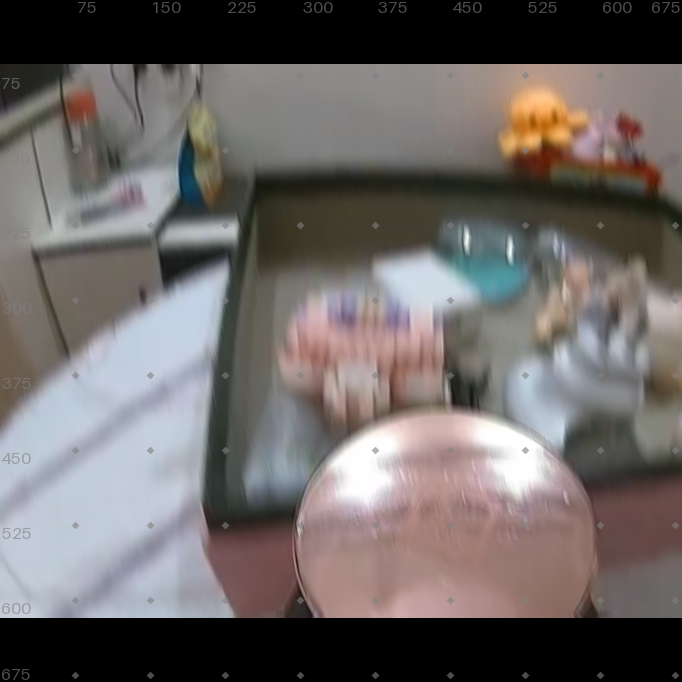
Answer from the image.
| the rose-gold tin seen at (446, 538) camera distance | 3 inches |
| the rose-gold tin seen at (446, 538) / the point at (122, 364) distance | 9 inches |
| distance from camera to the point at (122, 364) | 10 inches |
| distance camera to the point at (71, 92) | 44 inches |
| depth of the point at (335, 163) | 53 inches |
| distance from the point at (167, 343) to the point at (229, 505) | 6 inches |
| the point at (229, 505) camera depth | 5 inches |
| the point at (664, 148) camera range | 49 inches |
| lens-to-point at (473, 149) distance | 51 inches |
